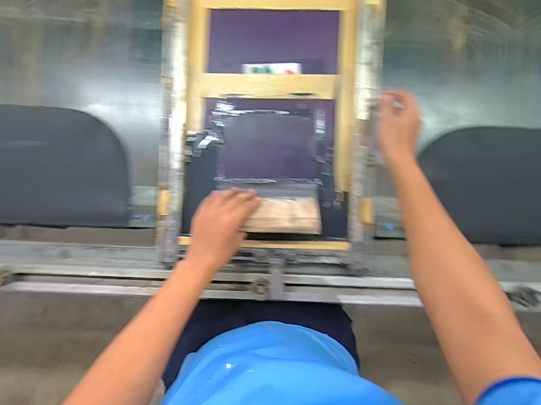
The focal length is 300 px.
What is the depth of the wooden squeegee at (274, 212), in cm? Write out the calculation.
Endpoints: (216, 187), (317, 189)
True span ≈ 18.2 cm
Span in pixels = √((317 - 216)² + (189 - 187)²) = 101 px
Distance = focal length · true span / span in pixels = 300 · 18.2 / 101 = 54.1 cm
